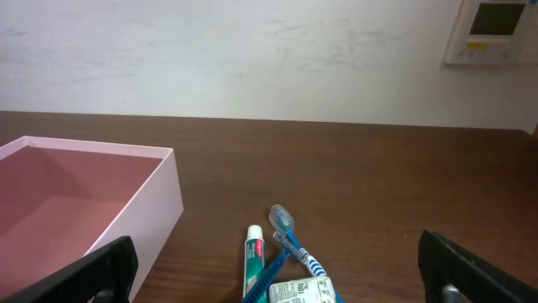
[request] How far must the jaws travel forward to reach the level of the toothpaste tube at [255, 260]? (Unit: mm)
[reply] Around 126 mm to go.
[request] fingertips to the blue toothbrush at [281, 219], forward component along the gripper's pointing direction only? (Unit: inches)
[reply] Estimated 7.4 in.
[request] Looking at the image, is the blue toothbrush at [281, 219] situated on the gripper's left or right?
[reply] For the blue toothbrush at [281, 219], it's right.
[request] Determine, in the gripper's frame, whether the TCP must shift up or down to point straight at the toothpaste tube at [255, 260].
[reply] Move the gripper down.
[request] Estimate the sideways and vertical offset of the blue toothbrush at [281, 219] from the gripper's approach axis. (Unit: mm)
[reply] The gripper should go 16 mm right and 136 mm down.
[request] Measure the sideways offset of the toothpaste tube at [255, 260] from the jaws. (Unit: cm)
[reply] 1.2 cm left or so.
